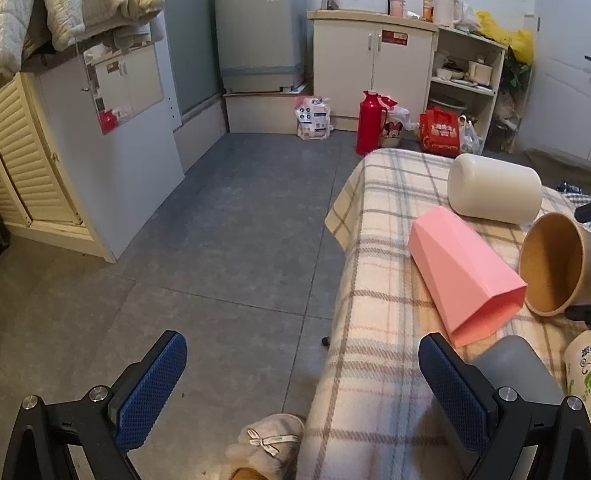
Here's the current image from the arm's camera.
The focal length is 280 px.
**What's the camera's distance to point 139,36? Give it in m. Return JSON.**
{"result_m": 0.734}

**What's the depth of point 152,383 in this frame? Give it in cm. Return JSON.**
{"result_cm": 7.5}

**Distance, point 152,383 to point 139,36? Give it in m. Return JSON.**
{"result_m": 1.184}

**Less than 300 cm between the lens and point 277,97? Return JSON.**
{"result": true}

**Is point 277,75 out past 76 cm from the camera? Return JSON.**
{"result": true}

